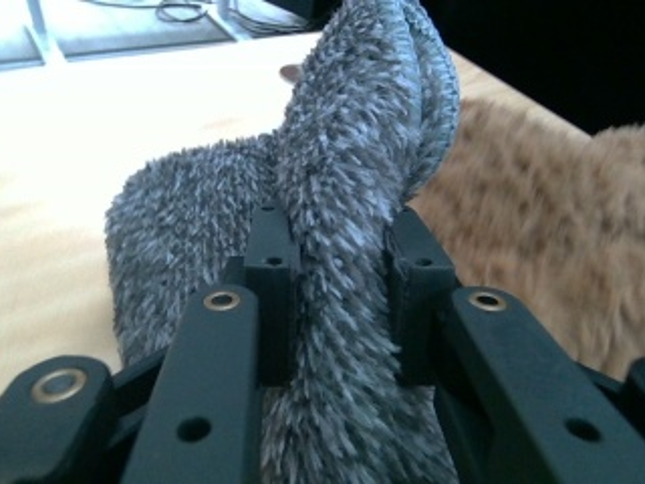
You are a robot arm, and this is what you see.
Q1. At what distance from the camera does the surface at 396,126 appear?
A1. 3.9 inches

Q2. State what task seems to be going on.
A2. The gripper seems to be picking up or handling a fuzzy grey piece of fabric.

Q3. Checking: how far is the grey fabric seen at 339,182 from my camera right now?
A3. 3.7 inches

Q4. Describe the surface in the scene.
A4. It is a pale, light wood-coloured tabletop.

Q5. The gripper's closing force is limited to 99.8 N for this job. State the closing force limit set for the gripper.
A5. The closing force limit is 99.8 N.

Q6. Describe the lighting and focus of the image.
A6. Bright light washes out the left side of the scene, and the image is somewhat soft.

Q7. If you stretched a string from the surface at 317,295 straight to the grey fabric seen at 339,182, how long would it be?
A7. 1.0 inches

